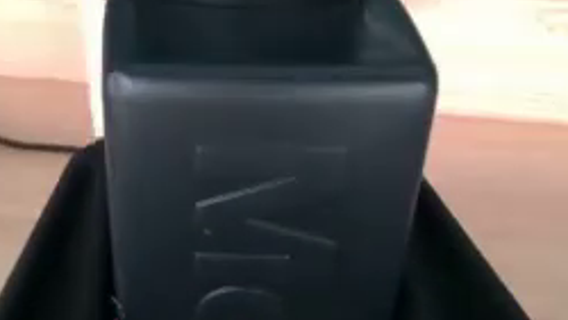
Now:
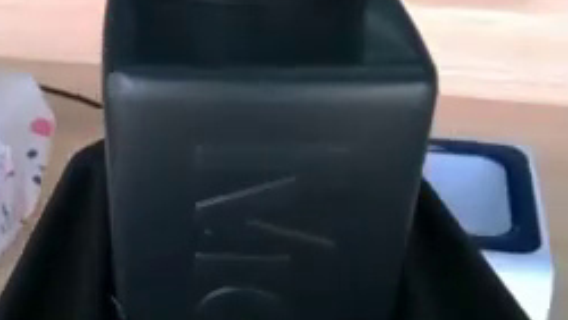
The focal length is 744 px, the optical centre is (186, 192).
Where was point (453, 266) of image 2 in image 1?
on the gripper
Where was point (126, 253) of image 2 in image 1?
on the gripper
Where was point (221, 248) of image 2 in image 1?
on the gripper
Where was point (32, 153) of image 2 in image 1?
out of view
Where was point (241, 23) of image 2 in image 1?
on the gripper
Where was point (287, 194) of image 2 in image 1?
on the gripper
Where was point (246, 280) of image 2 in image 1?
on the gripper
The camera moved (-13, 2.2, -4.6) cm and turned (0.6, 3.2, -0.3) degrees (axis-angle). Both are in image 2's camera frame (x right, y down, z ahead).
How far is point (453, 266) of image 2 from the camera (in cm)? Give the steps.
Match in image 1: it moves with the camera, so can't triangulate
Depth by eye ≈ 9.6 cm
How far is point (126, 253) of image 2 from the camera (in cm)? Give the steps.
Match in image 1: it moves with the camera, so can't triangulate
Depth by eye ≈ 8.5 cm
